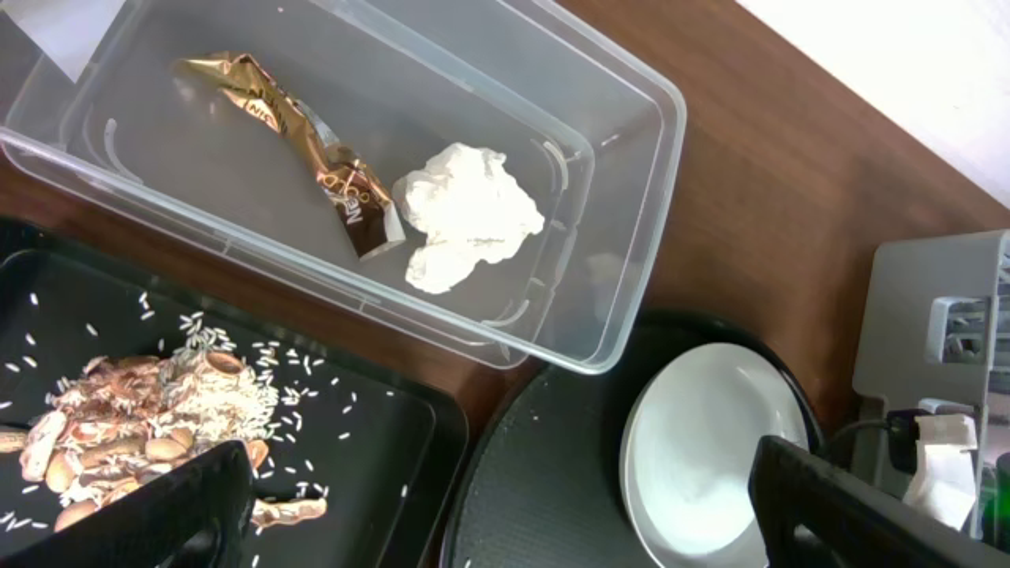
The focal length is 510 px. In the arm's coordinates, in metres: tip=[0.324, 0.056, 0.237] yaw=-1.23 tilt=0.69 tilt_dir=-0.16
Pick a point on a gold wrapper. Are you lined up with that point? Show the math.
Gold wrapper: at (349, 182)
Spot straight below the gripper: (358, 385)
Gap right in the image ≈ -0.015 m
Gap up in the image ≈ 0.120 m
Image right, in the arm's axes = (cos(yaw), sin(yaw)) = (cos(-1.23), sin(-1.23)) = (0.334, -0.942)
Image up, in the arm's axes = (-sin(yaw), cos(yaw)) = (0.942, 0.334)
Move = gap right × image right + gap up × image up = -0.015 × (0.334, -0.942) + 0.120 × (0.942, 0.334) = (0.108, 0.054) m
Target = tip + move = (0.324, 0.056) + (0.108, 0.054) = (0.432, 0.110) m
Length of the move = √(0.108² + 0.054²) = 0.121 m
Lined up (within 0.02 m)? 0.121 ≥ 0.02, so no
